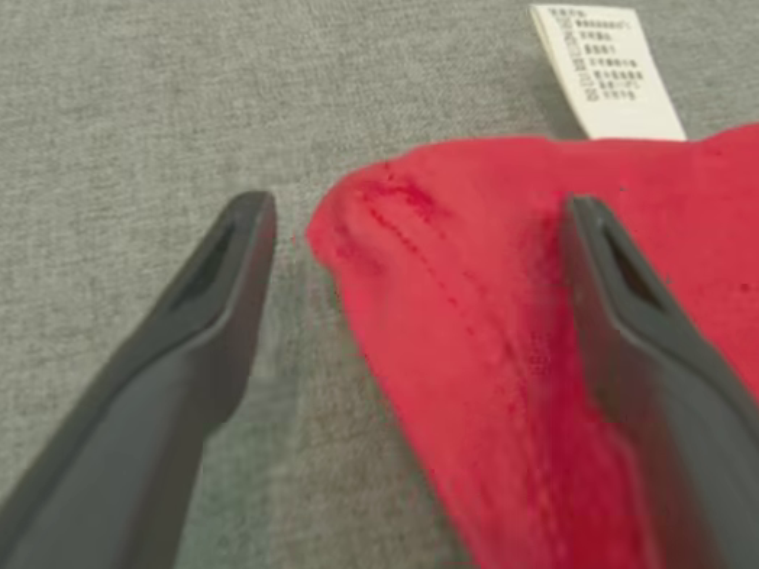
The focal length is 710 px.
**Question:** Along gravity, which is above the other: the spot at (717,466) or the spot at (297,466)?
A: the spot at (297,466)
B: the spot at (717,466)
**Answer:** B

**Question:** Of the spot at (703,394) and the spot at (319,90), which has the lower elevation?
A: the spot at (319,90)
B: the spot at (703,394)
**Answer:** A

